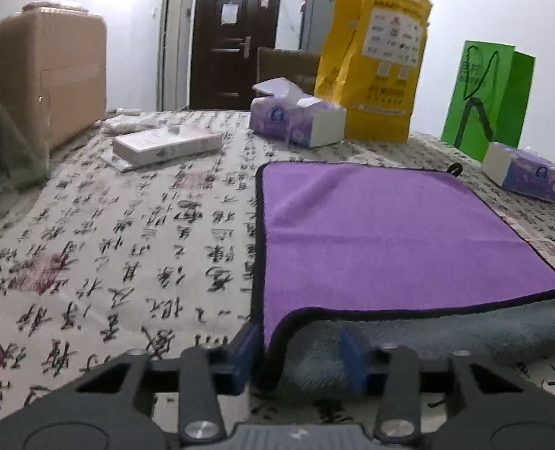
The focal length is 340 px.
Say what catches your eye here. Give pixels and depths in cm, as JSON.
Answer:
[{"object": "white flat box", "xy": [166, 144], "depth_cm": 39.5}, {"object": "purple towel", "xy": [384, 233], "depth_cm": 27.2}, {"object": "yellow bag", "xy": [374, 59], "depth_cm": 50.1}, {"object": "green bag", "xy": [488, 95], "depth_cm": 55.5}, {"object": "tan suitcase", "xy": [45, 82], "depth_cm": 35.7}]

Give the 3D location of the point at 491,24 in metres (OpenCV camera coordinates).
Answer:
(0.843, -0.849, 0.977)

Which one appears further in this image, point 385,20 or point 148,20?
point 148,20

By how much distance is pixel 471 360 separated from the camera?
0.079m

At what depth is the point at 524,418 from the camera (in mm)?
46

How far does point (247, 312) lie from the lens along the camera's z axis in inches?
7.34

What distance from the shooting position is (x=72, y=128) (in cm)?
47.2

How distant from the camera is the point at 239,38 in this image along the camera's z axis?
3975mm

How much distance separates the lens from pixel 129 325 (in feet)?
0.550

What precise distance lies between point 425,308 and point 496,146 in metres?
0.437

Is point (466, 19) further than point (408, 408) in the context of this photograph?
Yes

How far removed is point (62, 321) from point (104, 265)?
0.057m

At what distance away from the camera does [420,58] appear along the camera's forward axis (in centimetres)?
53.4

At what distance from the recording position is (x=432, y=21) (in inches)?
57.78

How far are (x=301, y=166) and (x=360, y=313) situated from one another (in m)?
0.268

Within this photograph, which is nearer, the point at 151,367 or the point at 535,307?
the point at 151,367

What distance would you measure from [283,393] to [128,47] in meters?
2.856

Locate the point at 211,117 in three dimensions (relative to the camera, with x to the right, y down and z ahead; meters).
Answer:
(-0.136, -0.220, 0.655)
